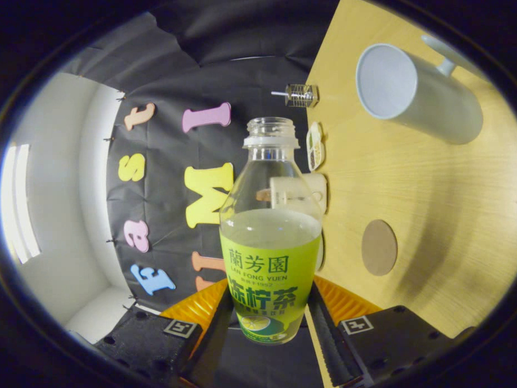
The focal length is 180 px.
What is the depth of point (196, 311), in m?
0.079
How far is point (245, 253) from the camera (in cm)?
8.6
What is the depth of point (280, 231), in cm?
8.6
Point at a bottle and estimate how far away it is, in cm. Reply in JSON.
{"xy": [270, 211], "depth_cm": 8.8}
